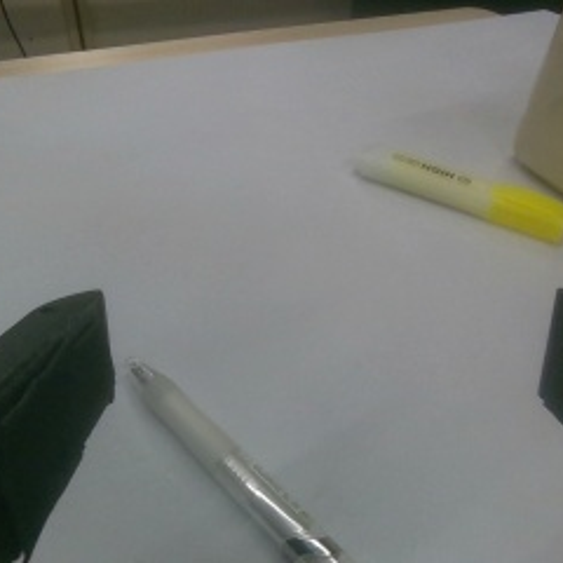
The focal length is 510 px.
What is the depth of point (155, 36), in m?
1.48
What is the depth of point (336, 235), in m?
0.26
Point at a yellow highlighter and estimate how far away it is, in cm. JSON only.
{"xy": [463, 193], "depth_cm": 27.7}
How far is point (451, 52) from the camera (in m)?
0.48
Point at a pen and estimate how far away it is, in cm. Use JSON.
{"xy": [233, 470], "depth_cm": 16.2}
